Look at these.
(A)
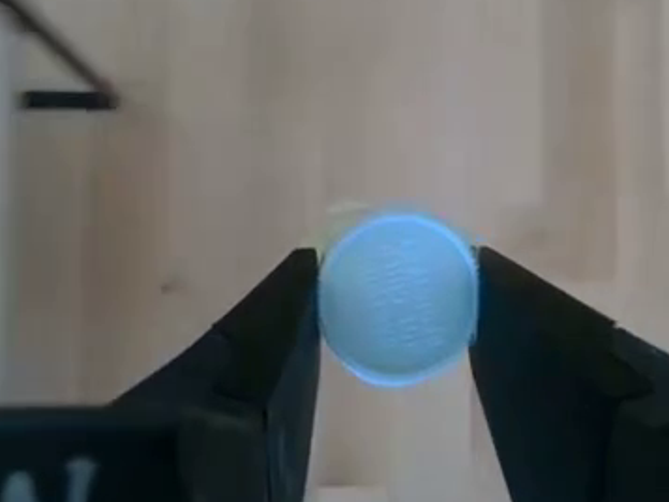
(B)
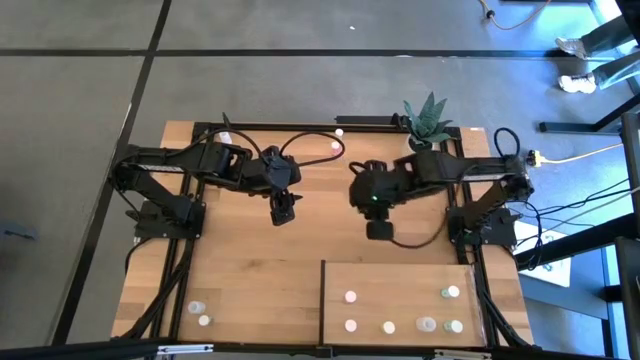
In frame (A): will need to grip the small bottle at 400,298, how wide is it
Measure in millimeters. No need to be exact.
~24 mm
